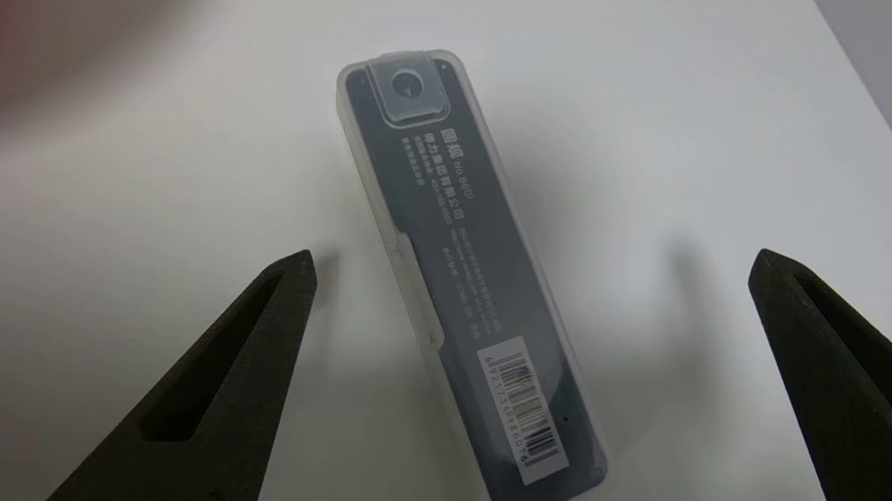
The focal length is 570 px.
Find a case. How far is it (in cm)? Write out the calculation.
Position in the image: (494, 344)
Edges: (406, 305), (532, 257)
Apparent size = √((532 − 406)² + (305 − 257)²) = 135 px
True size ≈ 3.7 cm
Depth = focal length × true size ÷ apparent size = 570 × 3.7 ÷ 135 = 15.6 cm
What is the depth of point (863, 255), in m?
0.228
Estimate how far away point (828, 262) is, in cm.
22.1
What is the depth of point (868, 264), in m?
0.228
